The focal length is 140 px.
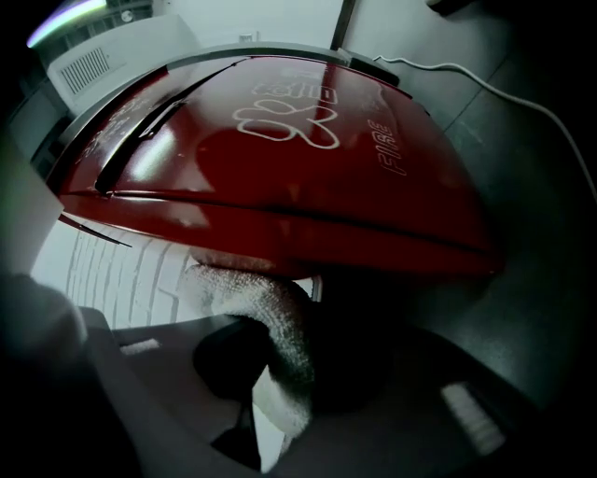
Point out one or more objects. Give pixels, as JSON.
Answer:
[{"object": "white terry cloth", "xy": [257, 302]}]

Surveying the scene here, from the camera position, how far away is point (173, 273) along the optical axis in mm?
236
